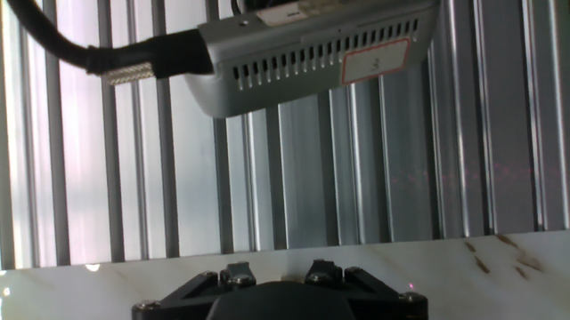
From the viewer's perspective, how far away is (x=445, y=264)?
30.6cm

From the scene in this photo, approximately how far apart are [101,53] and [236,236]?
0.212m

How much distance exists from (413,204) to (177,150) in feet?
0.600

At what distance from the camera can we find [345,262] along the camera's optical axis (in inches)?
11.91

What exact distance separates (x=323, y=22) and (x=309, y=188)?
197 millimetres

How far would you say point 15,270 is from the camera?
0.292 meters

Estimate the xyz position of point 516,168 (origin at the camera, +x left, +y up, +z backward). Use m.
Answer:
(-0.175, -0.009, -0.311)

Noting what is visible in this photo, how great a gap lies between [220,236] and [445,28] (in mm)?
234

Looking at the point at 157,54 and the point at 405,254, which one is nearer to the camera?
the point at 157,54

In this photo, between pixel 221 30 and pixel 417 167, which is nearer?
pixel 221 30

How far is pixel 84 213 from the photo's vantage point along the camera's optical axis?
29.6 centimetres

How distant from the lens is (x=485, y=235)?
0.309 meters

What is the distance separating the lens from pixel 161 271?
0.296 meters

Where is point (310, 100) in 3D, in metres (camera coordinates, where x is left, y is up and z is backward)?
(-0.017, 0.042, -0.305)

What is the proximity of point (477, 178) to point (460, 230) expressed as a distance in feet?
0.138

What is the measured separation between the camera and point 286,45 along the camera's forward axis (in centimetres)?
11.7

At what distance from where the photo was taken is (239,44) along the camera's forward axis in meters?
0.113

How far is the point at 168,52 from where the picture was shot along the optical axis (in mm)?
112

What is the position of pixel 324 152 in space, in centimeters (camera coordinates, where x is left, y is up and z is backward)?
(-2.8, 0.3, -30.5)

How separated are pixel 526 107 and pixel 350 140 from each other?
13.9cm

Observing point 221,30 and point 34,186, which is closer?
point 221,30
